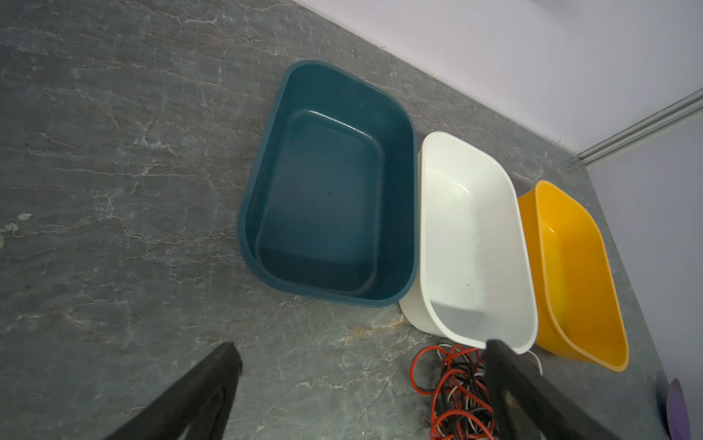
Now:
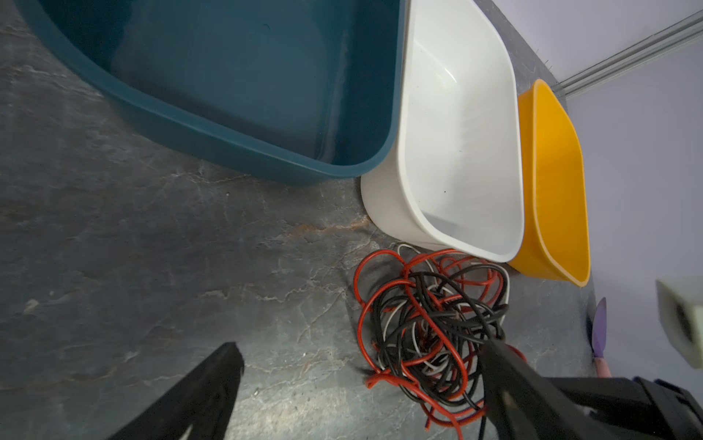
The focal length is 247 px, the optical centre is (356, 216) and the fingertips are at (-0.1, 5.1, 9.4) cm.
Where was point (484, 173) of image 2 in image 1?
[499, 267]
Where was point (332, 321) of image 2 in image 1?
[382, 405]
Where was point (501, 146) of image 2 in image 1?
[509, 245]
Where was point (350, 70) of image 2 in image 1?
[383, 210]
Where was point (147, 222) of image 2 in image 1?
[268, 336]
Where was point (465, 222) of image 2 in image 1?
[489, 310]
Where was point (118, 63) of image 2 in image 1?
[256, 243]
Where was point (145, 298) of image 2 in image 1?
[267, 388]
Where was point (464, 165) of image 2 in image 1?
[483, 258]
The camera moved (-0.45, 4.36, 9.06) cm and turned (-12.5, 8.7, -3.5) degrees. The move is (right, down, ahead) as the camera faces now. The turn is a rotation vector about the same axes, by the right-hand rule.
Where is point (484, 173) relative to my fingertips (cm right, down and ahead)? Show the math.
In image 1: (499, 267)
Lens distortion: small, but non-square pixels can throw off triangulation
Depth by eye ≈ 27.9 cm
Right of the camera ≈ 14.4 cm
Down from the camera ≈ -4.5 cm
From the fingertips = (right, down, depth) − fingertips = (14.4, -4.5, 27.9) − (-0.1, 5.1, 9.4) = (14.5, -9.6, 18.5) cm
Would the fingertips close on that exact spot? no
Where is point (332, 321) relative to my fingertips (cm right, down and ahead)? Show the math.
In image 1: (382, 405)
Lens distortion: small, but non-square pixels can throw off triangulation
Depth by eye ≈ 18.5 cm
Right of the camera ≈ -1.8 cm
Down from the camera ≈ 7.3 cm
From the fingertips = (right, down, depth) − fingertips = (-1.8, 7.3, 18.5) − (-0.1, 5.1, 9.4) = (-1.7, 2.2, 9.1) cm
Would the fingertips close on that exact spot? no
